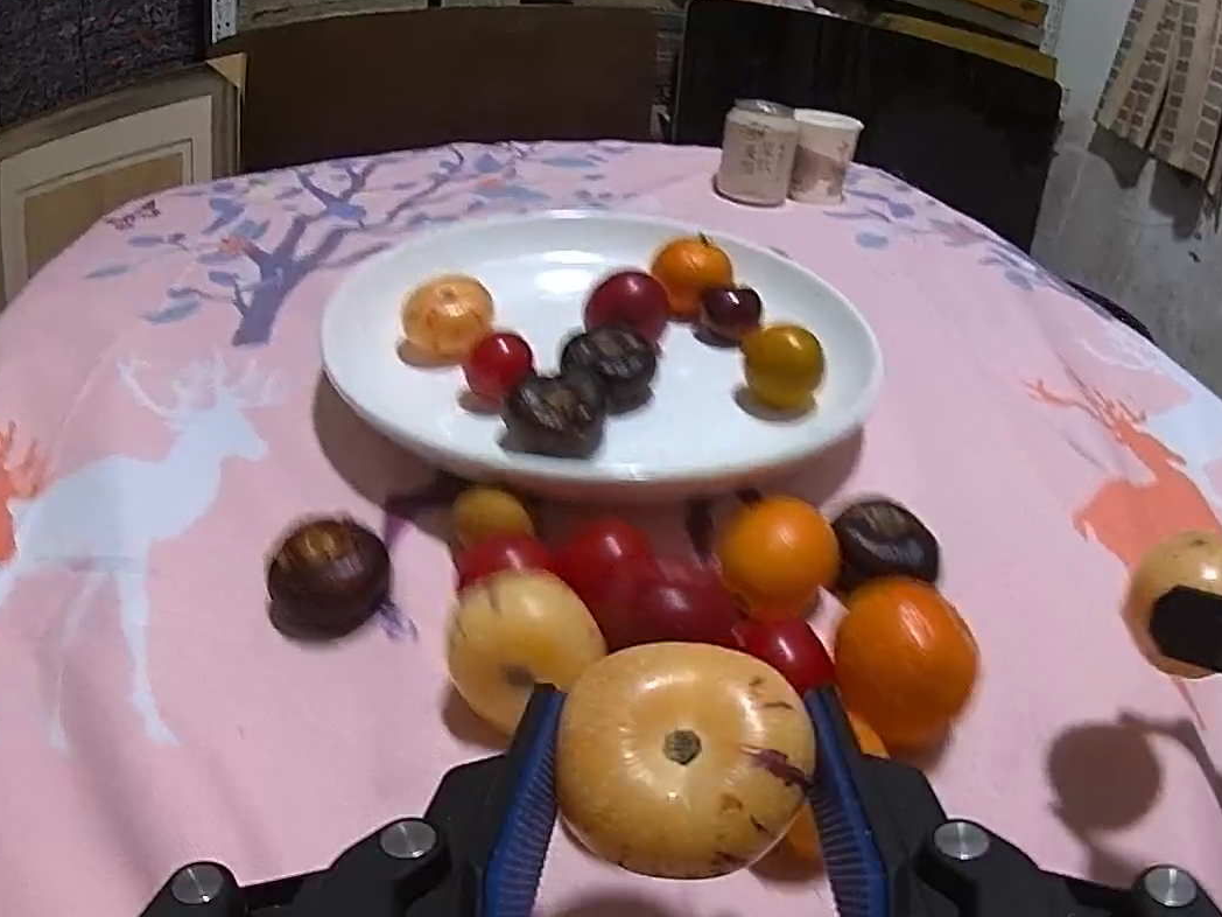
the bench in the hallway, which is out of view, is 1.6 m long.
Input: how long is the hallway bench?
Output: 1.6 m
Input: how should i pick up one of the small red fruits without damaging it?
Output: gently, with a light grip
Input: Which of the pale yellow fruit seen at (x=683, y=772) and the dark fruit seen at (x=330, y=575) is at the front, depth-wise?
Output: pale yellow fruit
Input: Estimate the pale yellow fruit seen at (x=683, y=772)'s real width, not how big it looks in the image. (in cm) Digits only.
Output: 4
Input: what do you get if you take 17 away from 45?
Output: 45 minus 17 is 28.
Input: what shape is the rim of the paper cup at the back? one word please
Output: round
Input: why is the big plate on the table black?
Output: the plate is actually white, not black.
